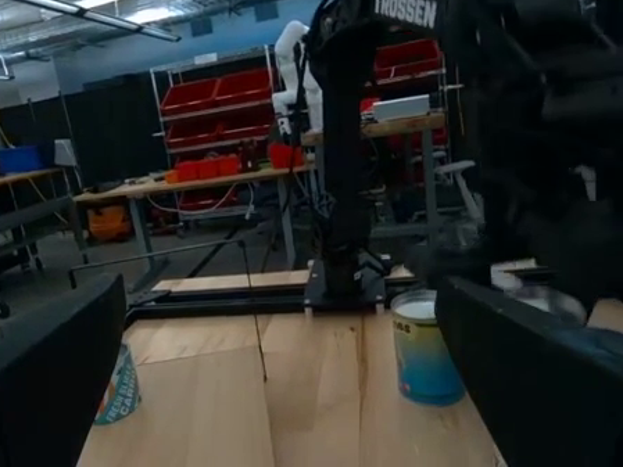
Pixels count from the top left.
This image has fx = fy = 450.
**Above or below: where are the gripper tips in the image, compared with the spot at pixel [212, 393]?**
The gripper tips appear above the spot at pixel [212, 393] in the image.

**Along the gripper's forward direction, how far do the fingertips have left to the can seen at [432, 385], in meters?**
I'd say 0.270 meters.

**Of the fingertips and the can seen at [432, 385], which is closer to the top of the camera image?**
The fingertips are closer to the top edge than the can seen at [432, 385].

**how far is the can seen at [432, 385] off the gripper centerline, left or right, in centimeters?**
About 17.0 centimeters right.

